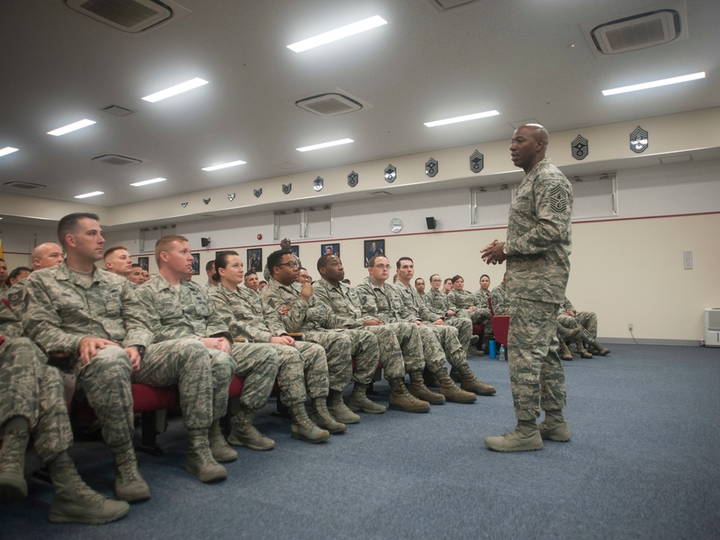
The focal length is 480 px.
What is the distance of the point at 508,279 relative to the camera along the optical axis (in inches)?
107

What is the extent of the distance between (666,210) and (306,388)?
7145mm

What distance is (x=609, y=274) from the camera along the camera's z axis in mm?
8124

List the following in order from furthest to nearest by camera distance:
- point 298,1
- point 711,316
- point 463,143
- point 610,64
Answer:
point 463,143, point 711,316, point 610,64, point 298,1

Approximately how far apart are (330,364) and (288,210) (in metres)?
8.94

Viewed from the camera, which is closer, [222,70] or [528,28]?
[528,28]

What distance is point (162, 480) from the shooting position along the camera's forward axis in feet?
7.34

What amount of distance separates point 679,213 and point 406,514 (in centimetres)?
774

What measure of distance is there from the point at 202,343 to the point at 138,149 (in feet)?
25.0

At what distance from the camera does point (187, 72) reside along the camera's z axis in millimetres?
5825

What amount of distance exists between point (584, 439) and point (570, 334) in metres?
3.95

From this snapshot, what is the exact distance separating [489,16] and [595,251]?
5.03 meters

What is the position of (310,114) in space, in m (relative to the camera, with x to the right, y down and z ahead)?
(-0.75, -2.34, 7.23)

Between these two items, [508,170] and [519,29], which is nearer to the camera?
[519,29]

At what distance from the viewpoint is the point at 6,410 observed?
176 centimetres

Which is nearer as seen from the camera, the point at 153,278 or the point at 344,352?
the point at 153,278

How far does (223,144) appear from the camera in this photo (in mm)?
8675

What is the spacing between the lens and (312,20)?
15.4ft

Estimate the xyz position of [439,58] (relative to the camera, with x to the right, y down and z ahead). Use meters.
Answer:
(0.91, -2.42, 5.46)

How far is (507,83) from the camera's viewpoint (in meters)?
6.11

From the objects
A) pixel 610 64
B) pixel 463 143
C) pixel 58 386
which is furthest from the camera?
pixel 463 143

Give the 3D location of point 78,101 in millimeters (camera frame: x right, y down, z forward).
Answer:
(-3857, -2313, 6584)

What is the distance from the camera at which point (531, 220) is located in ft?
8.73
